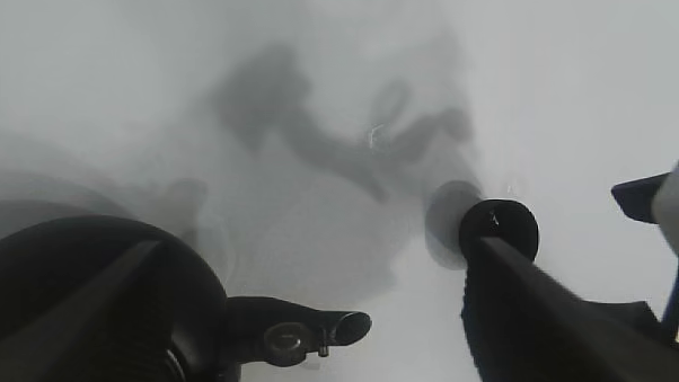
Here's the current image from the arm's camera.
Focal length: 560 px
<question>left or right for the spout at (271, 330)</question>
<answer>left</answer>
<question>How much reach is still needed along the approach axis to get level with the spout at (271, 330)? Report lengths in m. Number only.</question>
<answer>0.110</answer>
